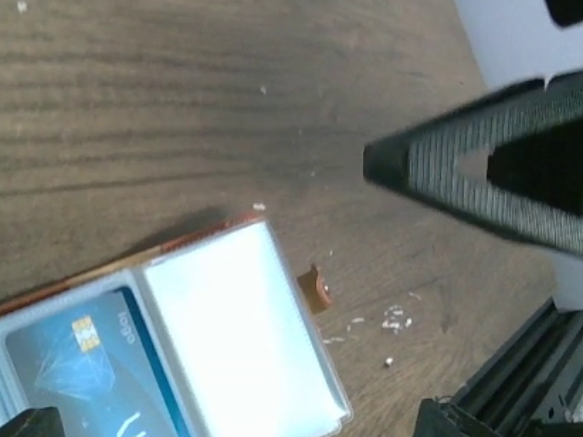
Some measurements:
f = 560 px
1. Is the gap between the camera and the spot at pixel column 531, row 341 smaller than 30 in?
Yes.
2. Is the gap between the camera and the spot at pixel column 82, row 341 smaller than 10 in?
Yes.
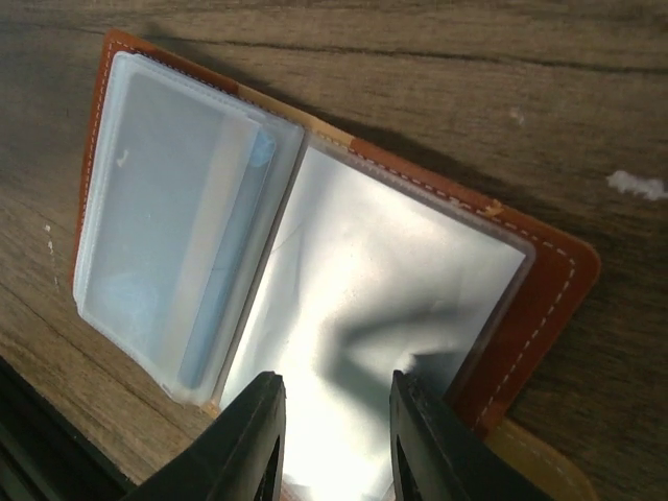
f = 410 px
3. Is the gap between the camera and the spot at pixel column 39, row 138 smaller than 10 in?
Yes.
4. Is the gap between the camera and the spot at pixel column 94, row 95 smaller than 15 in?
Yes.
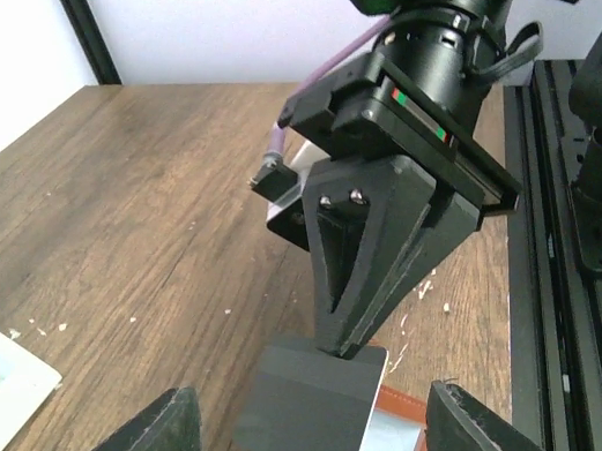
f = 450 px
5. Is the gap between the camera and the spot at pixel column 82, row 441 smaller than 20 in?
Yes.
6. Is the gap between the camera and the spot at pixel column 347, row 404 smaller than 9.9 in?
Yes.
